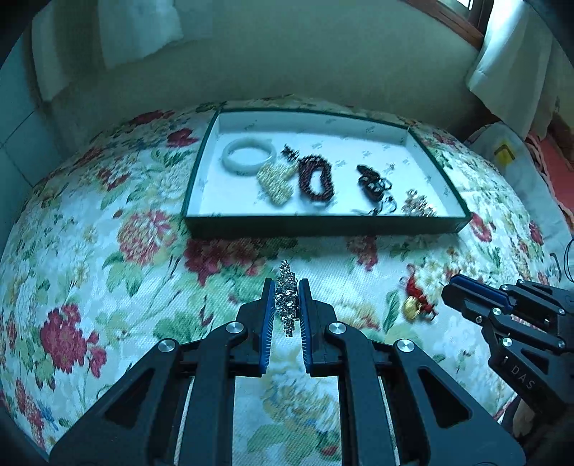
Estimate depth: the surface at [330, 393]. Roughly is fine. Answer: Close to 132 millimetres.
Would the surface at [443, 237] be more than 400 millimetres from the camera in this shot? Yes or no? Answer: no
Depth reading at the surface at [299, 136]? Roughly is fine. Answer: The depth is 313 millimetres.
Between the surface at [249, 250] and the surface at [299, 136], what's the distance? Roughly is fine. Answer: Straight line: 204 millimetres.
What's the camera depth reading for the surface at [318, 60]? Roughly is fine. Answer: The depth is 420 millimetres.
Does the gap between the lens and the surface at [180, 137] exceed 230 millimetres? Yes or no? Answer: yes
